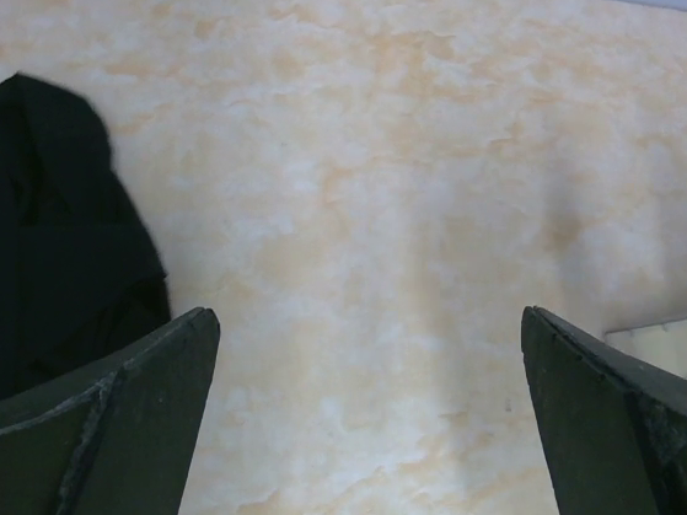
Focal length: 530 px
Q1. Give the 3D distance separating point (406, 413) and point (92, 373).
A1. 313 mm

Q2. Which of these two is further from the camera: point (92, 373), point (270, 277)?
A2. Point (270, 277)

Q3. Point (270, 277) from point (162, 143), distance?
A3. 131 mm

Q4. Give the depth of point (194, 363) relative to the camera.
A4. 131 mm

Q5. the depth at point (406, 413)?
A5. 384 mm

